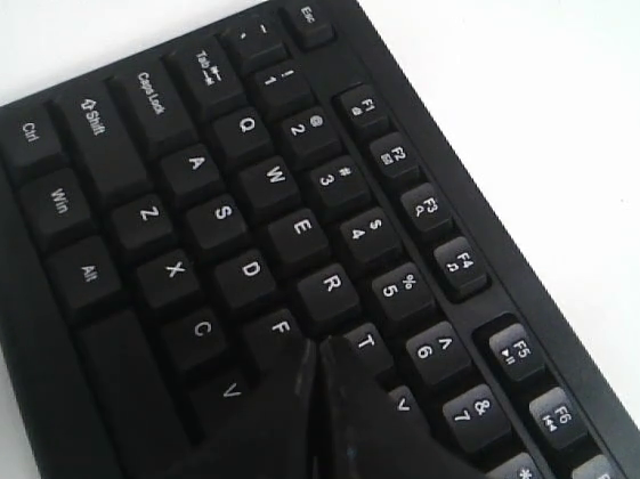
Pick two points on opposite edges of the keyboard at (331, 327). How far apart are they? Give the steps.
Physical span ≈ 14.2 cm
Opposite edges: (32, 444), (519, 254)
Apparent span = √((519 - 32)² + (444 - 254)²) = 523 px
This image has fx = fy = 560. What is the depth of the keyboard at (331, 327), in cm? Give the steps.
Distance = focal length · physical span / apparent span = 560 · 14.2 / 523 = 15.2 cm
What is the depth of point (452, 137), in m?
0.200
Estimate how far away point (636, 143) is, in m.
0.203
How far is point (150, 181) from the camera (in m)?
0.166
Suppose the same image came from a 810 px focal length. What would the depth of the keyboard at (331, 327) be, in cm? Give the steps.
Distance = focal length · physical span / apparent span = 810 · 14.2 / 523 = 22.0 cm
